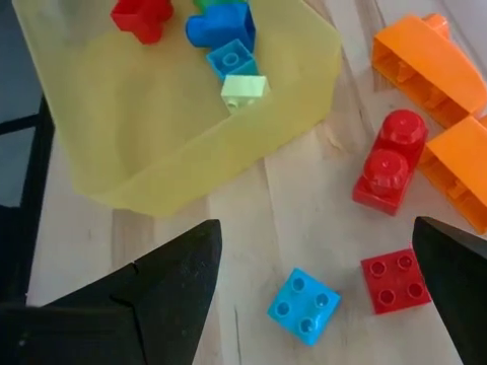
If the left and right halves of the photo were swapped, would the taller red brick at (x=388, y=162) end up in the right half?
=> no
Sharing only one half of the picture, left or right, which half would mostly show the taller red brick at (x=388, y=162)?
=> right
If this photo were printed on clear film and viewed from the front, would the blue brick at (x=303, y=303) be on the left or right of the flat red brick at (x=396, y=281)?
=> left
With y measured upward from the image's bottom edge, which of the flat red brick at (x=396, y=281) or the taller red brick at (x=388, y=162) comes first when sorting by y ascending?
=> the flat red brick
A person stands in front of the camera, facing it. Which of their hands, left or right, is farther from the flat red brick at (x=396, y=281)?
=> right
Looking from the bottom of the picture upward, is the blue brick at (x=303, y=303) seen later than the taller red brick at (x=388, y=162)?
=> no
